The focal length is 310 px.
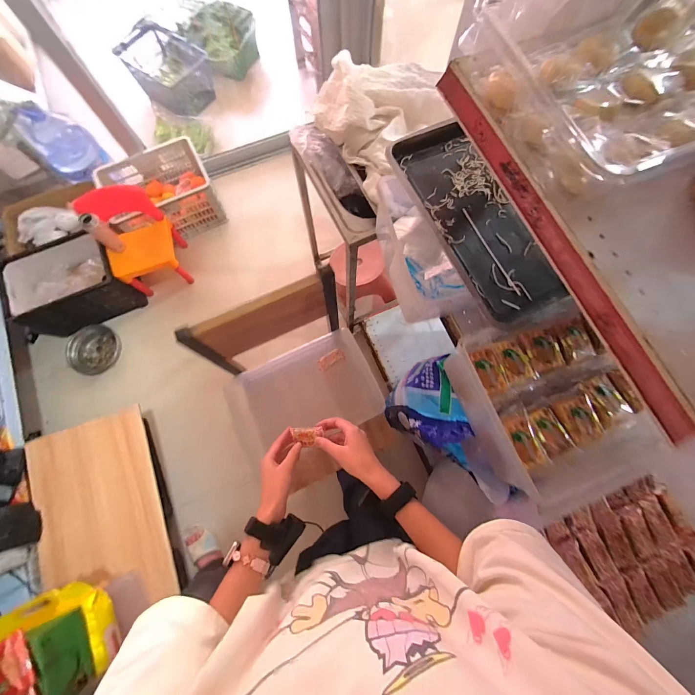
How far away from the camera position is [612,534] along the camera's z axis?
0.56 meters

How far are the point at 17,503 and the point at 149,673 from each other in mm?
1166

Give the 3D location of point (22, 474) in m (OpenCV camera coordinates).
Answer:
(-1.101, 0.431, 1.035)

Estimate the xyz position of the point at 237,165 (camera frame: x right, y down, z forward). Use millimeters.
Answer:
(-596, -984, 1653)

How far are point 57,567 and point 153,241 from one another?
1223 millimetres

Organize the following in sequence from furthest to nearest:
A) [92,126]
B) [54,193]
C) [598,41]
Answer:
1. [92,126]
2. [54,193]
3. [598,41]

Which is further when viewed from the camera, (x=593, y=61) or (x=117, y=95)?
(x=117, y=95)

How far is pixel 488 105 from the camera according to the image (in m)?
0.38

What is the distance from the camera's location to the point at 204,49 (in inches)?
60.76

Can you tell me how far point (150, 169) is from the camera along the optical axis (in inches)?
57.82

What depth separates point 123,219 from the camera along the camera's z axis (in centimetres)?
135.1

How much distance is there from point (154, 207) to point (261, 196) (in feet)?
1.60

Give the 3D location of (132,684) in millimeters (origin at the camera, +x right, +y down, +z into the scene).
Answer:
(-192, 301, 273)

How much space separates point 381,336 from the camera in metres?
1.30

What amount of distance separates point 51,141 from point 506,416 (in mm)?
2052

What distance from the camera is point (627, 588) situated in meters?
0.54

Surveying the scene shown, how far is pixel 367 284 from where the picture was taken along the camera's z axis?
4.414 ft

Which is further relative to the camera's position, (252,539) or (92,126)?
(92,126)

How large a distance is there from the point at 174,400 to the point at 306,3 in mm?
1900

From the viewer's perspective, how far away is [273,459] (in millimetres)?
527

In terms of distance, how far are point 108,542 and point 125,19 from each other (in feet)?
8.96

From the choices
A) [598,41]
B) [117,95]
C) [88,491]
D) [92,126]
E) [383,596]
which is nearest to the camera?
[383,596]

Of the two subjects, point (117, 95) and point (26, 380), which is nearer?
point (26, 380)
